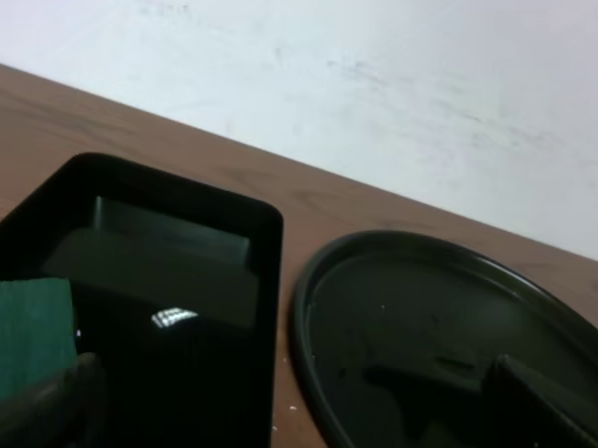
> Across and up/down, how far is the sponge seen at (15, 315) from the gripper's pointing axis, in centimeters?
Left by 15.2cm / down by 7.5cm
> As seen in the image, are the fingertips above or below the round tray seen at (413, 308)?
Below
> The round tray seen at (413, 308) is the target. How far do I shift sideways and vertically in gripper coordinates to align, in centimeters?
Right by 11.2cm / down by 18.1cm
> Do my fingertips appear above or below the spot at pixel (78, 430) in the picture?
Above
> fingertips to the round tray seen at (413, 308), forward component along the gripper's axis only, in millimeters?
265mm
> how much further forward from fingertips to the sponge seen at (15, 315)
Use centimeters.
11.8cm
